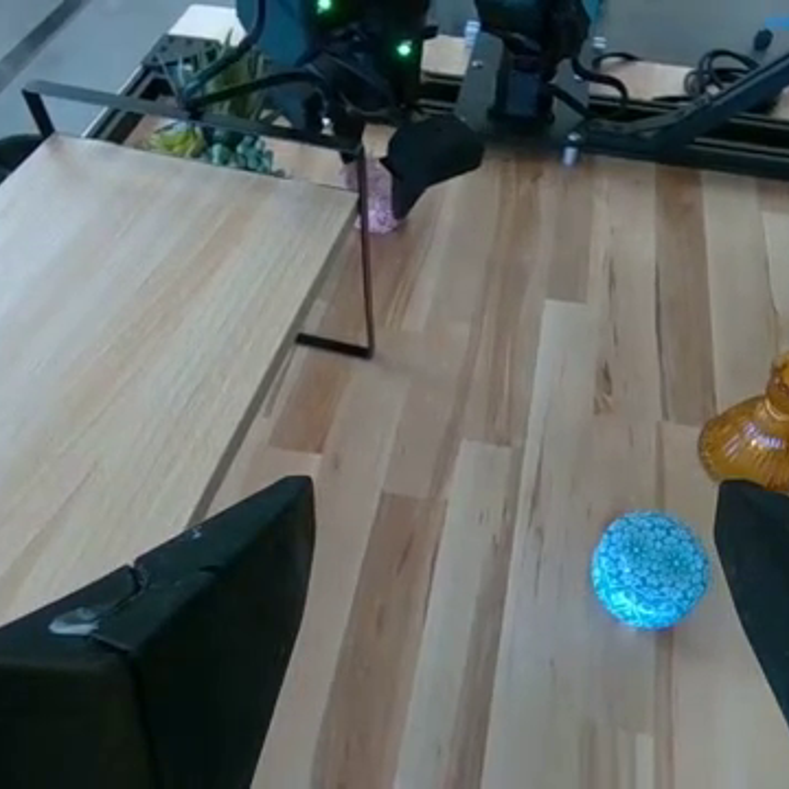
Operator: Does the amber candle holder at pixel (752, 435) need to move down or up in the image so that it reaches the squat round blue patterned holder at pixel (652, 557)?
(A) down (B) up
Robot: A
Operator: Do you think the squat round blue patterned holder at pixel (652, 557) is narrow enough for the gripper fingers if they open to 0.044 m?
(A) Yes (B) No
Robot: B
